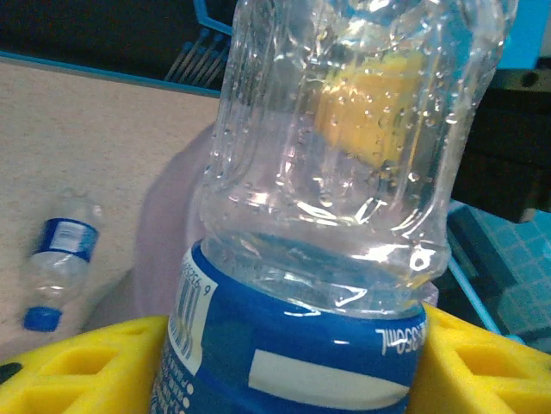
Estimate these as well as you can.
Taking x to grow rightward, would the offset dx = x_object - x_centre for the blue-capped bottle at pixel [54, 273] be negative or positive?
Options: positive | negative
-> negative
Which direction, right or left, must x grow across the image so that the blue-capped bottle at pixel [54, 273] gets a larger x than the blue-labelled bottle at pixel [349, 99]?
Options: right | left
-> left
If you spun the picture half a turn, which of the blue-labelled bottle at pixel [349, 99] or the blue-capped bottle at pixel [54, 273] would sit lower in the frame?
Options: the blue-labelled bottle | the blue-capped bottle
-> the blue-labelled bottle
